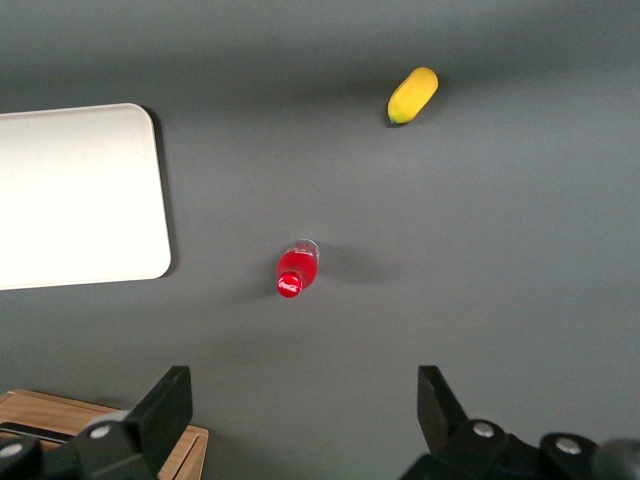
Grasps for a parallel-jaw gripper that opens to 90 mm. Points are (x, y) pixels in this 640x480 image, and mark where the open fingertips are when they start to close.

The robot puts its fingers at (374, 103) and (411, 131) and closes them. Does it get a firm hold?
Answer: No

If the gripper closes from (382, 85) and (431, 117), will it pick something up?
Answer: Yes

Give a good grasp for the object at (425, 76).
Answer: [[393, 83], [426, 111]]

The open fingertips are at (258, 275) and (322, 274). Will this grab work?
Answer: Yes

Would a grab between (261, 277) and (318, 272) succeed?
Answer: Yes

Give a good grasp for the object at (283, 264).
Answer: [[276, 259], [310, 292]]

